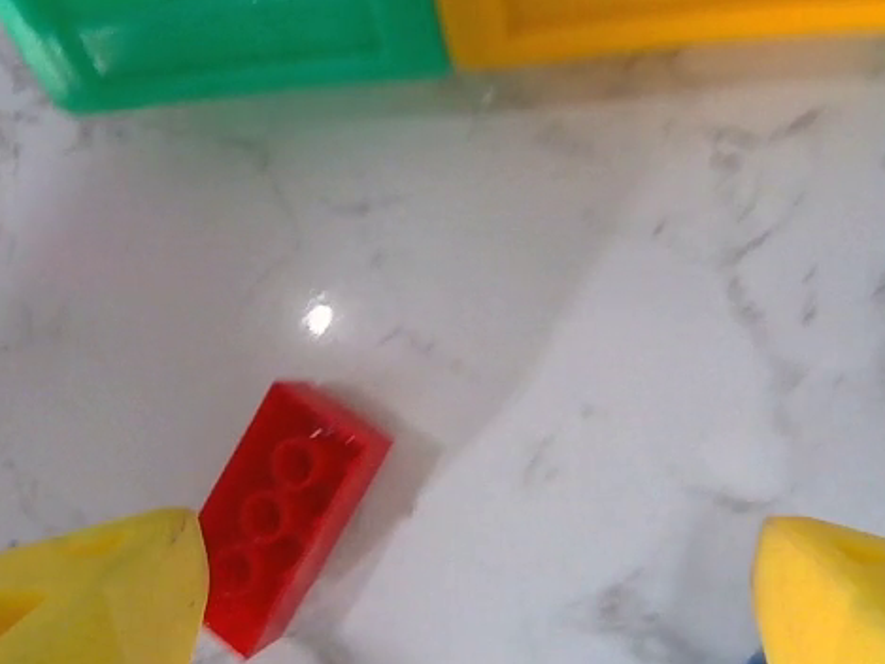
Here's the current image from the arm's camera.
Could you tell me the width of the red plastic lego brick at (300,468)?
0.035 metres.

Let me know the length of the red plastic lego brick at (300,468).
0.066 metres.

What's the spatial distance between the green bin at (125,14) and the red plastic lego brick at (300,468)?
0.128 metres.

